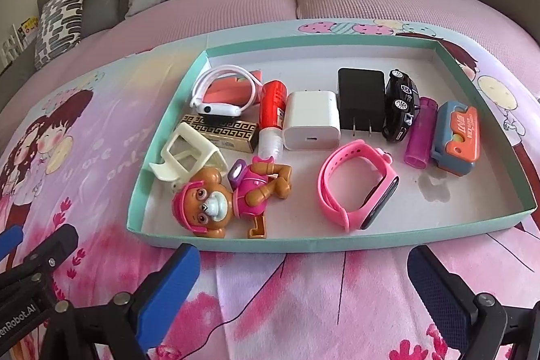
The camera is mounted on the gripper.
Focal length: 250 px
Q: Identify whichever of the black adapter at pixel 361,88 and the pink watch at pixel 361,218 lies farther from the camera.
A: The black adapter
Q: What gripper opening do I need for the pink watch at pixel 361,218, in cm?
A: 4.9 cm
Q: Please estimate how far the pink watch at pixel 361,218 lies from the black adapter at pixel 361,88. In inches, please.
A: 4.3 in
